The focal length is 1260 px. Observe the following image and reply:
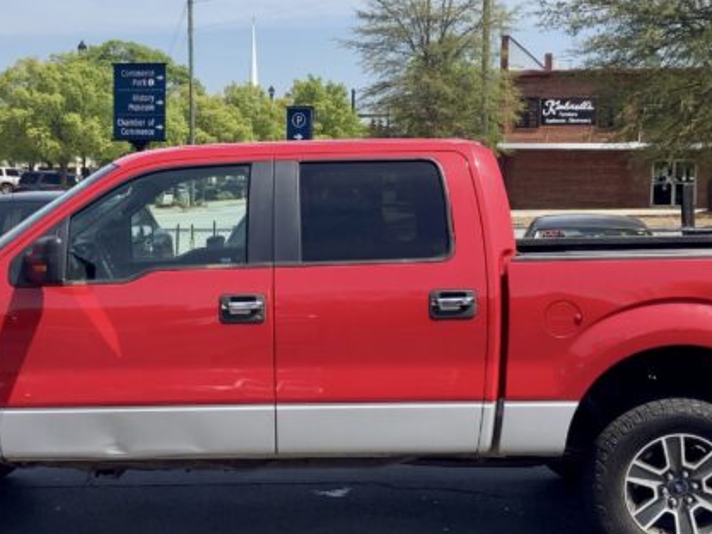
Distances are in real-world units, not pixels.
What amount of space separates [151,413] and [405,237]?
1380 mm

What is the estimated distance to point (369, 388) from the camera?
5.59 m

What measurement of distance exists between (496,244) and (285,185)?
98cm

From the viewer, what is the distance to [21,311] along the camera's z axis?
5.52 metres

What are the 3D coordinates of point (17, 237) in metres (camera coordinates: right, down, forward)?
(-1.52, -0.13, 5.63)

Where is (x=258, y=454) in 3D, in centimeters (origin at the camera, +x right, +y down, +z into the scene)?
(-44, 84, 564)

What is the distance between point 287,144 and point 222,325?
900 mm

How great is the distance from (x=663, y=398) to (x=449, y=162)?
1513 millimetres

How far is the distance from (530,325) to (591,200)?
5127 centimetres

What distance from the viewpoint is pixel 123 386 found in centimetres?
553

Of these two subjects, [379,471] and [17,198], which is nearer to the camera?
[379,471]

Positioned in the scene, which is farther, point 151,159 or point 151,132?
point 151,132

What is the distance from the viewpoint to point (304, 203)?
5721mm

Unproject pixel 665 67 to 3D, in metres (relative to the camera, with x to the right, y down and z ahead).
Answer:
(4.59, -2.97, 19.11)

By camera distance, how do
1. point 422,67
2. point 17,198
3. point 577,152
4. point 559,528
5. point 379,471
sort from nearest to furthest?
1. point 559,528
2. point 379,471
3. point 17,198
4. point 422,67
5. point 577,152

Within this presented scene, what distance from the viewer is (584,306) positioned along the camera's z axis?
18.4 feet

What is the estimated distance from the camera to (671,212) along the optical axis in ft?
167

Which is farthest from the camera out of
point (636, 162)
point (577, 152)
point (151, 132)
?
point (577, 152)

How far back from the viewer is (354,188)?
5.75 metres

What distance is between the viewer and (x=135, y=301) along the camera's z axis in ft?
18.1

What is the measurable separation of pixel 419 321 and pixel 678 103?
14335 mm

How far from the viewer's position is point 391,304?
18.3ft

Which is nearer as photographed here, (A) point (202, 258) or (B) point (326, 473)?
(A) point (202, 258)
